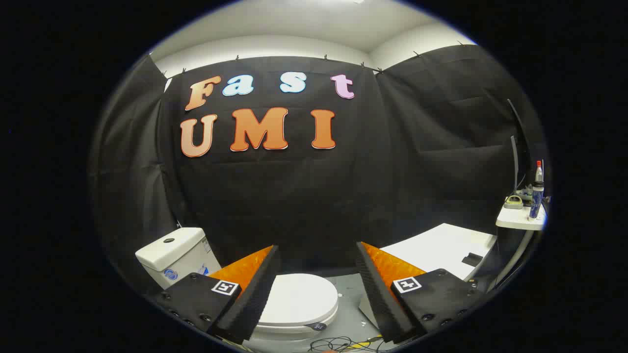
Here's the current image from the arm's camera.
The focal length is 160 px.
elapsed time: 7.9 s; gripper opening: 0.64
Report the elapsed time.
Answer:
7.9 s
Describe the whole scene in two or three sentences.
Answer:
A two-fingered gripper with orange and black jaws reaches into a space hung with black cloth, with a white toilet lid between its fingers and a white tank to the left. Large colourful letters reading "Fast UMI" are on the cloth at the back. To the right are a white flat surface and a small white stand holding a bottle.
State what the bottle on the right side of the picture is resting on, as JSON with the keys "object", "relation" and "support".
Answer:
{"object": "bottle", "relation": "on", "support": "small white shelf or table"}
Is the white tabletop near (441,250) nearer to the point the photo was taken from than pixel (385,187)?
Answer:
yes
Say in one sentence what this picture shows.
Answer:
A fisheye view from a gripper shows a white toilet in front of black cloth with colourful letters spelling "Fast UMI".
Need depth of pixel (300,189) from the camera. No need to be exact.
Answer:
1.11 m
